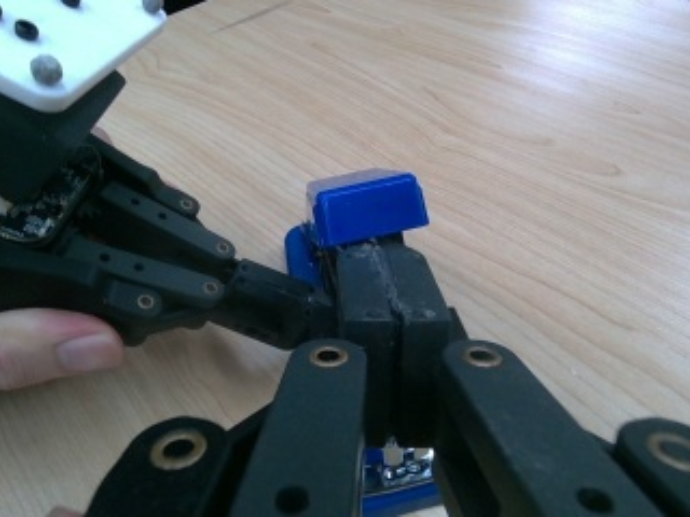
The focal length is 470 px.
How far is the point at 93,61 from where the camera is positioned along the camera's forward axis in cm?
10.0

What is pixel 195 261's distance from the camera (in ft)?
0.538

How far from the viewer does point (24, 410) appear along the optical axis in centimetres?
18.9

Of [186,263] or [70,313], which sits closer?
[70,313]

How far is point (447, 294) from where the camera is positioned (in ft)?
0.697

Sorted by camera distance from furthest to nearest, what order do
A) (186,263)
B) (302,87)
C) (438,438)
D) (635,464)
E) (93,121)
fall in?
(302,87) > (186,263) > (93,121) > (438,438) > (635,464)

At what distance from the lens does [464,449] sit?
0.227 feet

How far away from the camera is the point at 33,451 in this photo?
177 mm

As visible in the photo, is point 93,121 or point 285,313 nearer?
point 93,121

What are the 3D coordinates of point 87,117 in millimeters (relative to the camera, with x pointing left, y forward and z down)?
(63, 113, -35)

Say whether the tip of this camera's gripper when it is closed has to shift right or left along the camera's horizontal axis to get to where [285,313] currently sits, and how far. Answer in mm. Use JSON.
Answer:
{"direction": "left", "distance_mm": 29}

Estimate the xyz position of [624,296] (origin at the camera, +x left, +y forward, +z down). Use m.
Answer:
(-0.121, 0.204, 0.016)

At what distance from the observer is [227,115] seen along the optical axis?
326mm

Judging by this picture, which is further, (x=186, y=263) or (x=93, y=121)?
(x=186, y=263)

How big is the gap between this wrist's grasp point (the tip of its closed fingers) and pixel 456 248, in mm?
126

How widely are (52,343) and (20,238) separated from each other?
0.029 metres

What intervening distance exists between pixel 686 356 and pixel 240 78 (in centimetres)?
32.8

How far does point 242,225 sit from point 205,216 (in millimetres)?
24

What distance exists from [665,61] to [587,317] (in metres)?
0.240

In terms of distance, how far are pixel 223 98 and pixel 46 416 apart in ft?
0.791

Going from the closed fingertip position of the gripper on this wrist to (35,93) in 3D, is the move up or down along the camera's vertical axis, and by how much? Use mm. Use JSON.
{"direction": "up", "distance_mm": 39}

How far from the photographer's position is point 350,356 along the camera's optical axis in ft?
0.236

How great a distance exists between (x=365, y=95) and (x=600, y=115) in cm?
15.1

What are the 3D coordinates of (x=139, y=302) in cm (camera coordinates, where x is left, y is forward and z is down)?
(6.1, 13.6, 1.3)

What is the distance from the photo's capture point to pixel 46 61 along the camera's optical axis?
0.085 m

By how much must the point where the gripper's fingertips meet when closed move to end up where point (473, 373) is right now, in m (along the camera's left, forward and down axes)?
(-0.011, -0.044, 0.008)

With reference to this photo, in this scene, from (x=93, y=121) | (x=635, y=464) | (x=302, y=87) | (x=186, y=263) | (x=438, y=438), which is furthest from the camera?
(x=302, y=87)
